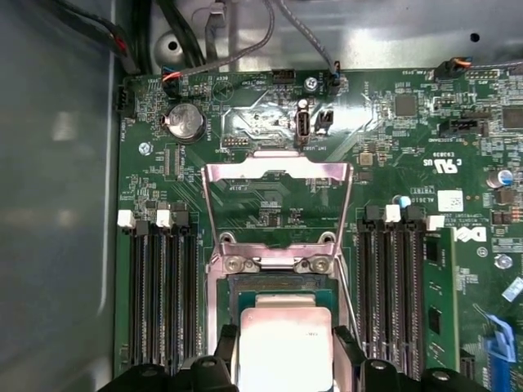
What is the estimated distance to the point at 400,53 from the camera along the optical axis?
0.194 meters

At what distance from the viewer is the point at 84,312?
0.157 metres

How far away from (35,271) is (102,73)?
109 millimetres

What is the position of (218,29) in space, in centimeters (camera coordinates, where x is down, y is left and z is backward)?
(-10.8, 2.7, -20.3)

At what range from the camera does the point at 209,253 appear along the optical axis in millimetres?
179

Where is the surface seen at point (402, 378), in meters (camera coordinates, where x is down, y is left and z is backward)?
(0.059, -0.047, -0.106)

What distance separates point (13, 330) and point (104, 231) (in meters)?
0.068

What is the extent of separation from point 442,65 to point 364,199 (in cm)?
8.3

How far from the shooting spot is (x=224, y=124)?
0.601 feet

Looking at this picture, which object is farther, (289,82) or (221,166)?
(289,82)

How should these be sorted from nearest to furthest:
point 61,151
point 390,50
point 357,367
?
1. point 357,367
2. point 61,151
3. point 390,50

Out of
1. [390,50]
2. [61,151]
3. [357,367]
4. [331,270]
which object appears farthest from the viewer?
[390,50]

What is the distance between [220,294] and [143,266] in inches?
1.78

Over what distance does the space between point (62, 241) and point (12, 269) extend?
0.028 metres

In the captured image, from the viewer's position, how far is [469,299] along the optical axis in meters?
0.171

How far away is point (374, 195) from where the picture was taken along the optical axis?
177mm

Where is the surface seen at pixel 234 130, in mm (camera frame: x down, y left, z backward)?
(-40, 15, -183)

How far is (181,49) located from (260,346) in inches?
6.97

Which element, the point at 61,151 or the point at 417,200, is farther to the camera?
the point at 417,200

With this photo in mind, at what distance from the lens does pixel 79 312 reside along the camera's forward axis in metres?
0.153

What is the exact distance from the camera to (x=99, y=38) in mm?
151

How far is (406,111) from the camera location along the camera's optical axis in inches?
7.04
